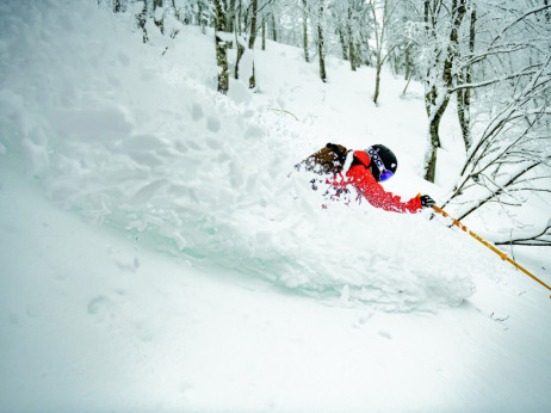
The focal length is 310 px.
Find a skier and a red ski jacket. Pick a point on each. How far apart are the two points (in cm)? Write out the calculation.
Skier: at (364, 174), depth ≈ 211.7 cm
Red ski jacket: at (372, 187), depth ≈ 211.1 cm
Difference in the image plane ≈ 10.5 cm
Depth difference = 211.7 − 211.1 = 0.6 cm
Distance = √(difference in the image plane² + depth difference²) = √(10.5² + 0.6²) = 10.5 cm
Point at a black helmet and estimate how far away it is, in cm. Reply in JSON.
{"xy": [382, 161], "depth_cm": 223.7}
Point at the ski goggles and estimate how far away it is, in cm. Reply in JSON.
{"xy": [379, 165], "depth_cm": 224.4}
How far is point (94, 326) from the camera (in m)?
0.909
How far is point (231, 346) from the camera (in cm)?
98.4
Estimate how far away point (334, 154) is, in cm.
203.1
